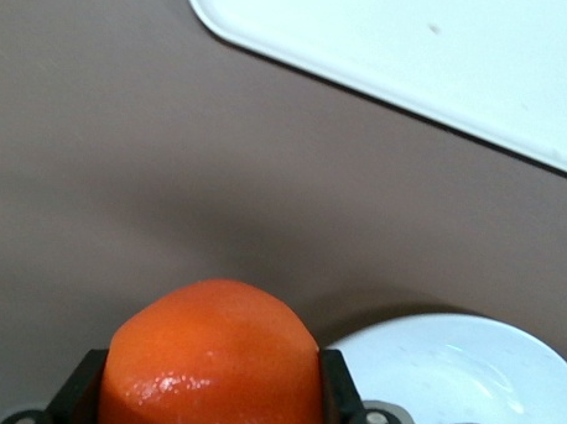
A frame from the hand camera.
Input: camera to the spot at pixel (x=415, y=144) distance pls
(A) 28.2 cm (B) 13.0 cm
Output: (A) 28.2 cm
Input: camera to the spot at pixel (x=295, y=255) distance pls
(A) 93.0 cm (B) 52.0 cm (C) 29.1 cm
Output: (C) 29.1 cm
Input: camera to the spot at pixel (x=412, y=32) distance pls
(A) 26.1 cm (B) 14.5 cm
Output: (A) 26.1 cm
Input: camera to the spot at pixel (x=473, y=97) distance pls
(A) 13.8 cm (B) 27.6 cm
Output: (B) 27.6 cm
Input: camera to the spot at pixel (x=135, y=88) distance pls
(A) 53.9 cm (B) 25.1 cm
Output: (B) 25.1 cm
